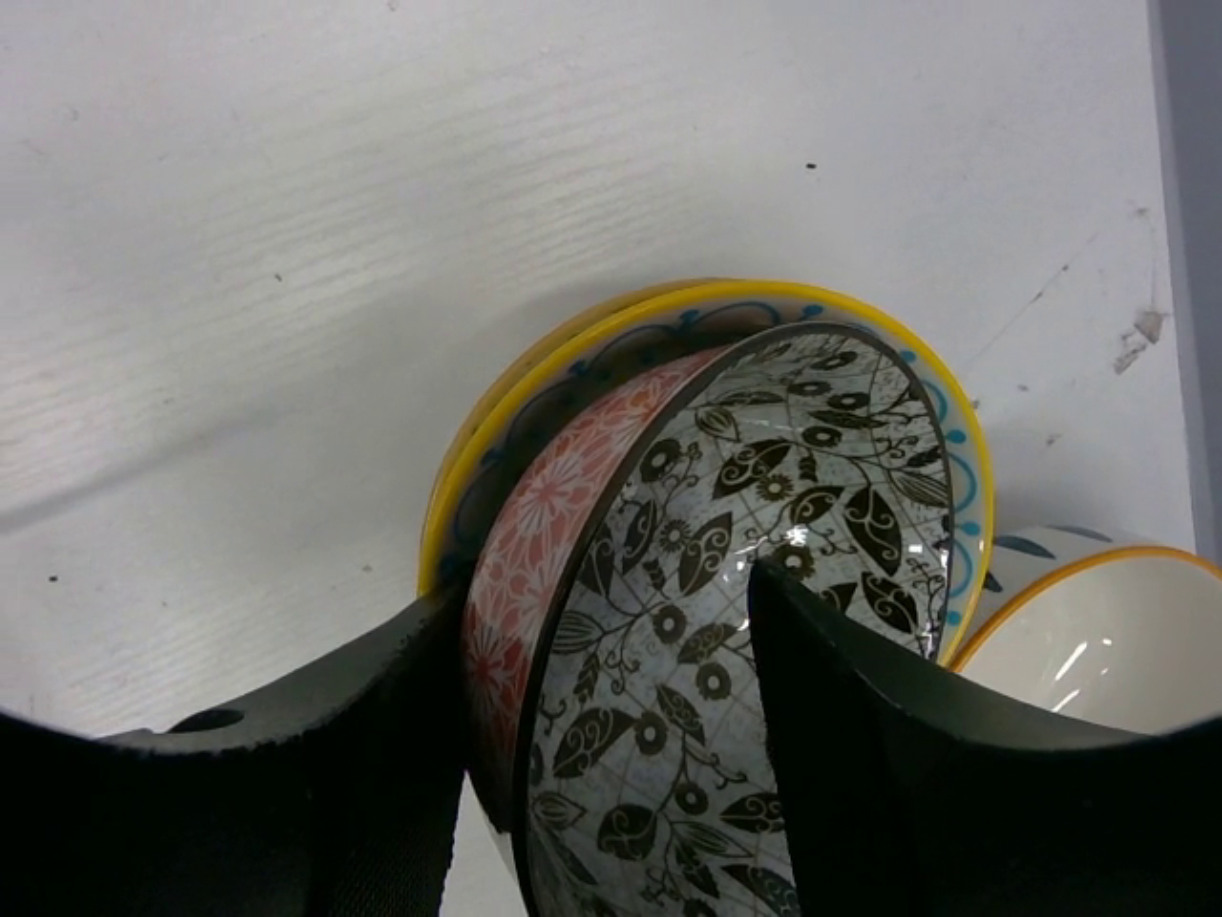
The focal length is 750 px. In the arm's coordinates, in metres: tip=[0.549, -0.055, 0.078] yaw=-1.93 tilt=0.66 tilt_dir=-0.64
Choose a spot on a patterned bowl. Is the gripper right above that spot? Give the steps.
Patterned bowl: at (795, 447)
Spot straight below the gripper: (576, 482)
Error right in the picture ≈ 0.045 m
Error up in the picture ≈ 0.017 m
Picture right, in the arm's axes = (cos(yaw), sin(yaw)) = (cos(-1.93), sin(-1.93)) = (-0.352, -0.936)
Picture up, in the arm's axes = (-sin(yaw), cos(yaw)) = (0.936, -0.352)
Move = error right × picture right + error up × picture up = 0.045 × (-0.352, -0.936) + 0.017 × (0.936, -0.352) = (0.000, -0.048) m
New position = tip + move = (0.549, -0.055) + (0.000, -0.048) = (0.549, -0.103) m
Distance to move = √(0.000² + (-0.048)²) = 0.048 m
Lined up (within 0.02 m)? 0.048 ≥ 0.02, so no
